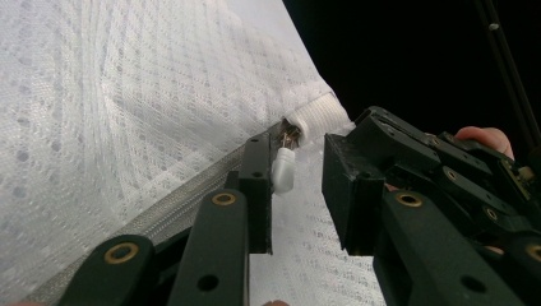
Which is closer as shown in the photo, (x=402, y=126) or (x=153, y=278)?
(x=153, y=278)

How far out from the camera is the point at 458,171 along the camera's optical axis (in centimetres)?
13.7

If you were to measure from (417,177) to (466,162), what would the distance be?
0.118 ft

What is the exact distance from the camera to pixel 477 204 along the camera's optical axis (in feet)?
0.40

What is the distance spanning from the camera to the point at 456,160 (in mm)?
133

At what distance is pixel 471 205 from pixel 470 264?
0.296ft

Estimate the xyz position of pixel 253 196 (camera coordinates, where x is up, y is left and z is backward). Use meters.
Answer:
(-0.012, 0.005, -0.076)

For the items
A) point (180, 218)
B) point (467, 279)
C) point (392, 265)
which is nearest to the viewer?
point (467, 279)

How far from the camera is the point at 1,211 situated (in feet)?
0.24

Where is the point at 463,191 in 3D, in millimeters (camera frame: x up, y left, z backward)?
(-17, -84, -119)

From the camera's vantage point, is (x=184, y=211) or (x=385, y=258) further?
(x=184, y=211)

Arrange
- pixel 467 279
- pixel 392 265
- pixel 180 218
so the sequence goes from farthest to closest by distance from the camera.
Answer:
pixel 180 218, pixel 392 265, pixel 467 279

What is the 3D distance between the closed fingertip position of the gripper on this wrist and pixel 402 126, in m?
0.05

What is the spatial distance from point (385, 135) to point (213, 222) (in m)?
0.08

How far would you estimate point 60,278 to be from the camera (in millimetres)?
72

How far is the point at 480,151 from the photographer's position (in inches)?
6.03

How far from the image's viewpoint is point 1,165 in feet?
0.25

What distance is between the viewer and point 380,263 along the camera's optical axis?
71 mm

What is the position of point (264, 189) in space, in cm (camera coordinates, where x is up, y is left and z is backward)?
(-1.0, 0.2, -7.6)

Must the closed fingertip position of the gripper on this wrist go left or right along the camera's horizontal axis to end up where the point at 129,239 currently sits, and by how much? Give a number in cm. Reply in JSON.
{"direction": "left", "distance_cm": 3.8}

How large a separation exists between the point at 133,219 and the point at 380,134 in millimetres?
98

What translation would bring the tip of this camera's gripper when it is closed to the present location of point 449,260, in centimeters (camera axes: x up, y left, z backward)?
(-1.2, -2.3, 6.3)

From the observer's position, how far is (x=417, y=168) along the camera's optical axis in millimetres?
121

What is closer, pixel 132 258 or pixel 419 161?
pixel 132 258
